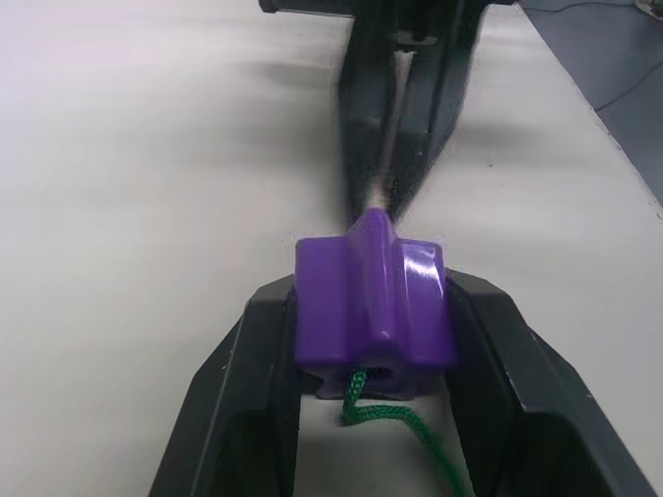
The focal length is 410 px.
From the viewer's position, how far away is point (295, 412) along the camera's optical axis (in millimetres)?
76

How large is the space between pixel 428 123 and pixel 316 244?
0.051 metres

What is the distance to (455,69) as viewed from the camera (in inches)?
4.53

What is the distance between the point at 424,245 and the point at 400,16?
2.79 inches

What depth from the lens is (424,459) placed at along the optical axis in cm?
8.5

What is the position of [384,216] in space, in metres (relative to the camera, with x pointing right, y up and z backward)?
(0.011, 0.007, -0.088)

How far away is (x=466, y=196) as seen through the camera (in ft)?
0.408

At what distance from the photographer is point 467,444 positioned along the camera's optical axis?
0.241 feet

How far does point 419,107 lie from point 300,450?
9.2 centimetres

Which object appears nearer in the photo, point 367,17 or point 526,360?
point 526,360

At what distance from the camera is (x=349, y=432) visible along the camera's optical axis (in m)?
0.087

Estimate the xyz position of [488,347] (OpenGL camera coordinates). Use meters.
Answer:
(0.026, -0.016, -0.066)

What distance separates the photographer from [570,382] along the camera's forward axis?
2.44 inches

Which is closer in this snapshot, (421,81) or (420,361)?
(420,361)

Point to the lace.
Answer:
(388, 415)

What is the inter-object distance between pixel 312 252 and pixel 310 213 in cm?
3.2

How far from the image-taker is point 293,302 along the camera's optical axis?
0.079 m

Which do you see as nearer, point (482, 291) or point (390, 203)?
point (482, 291)
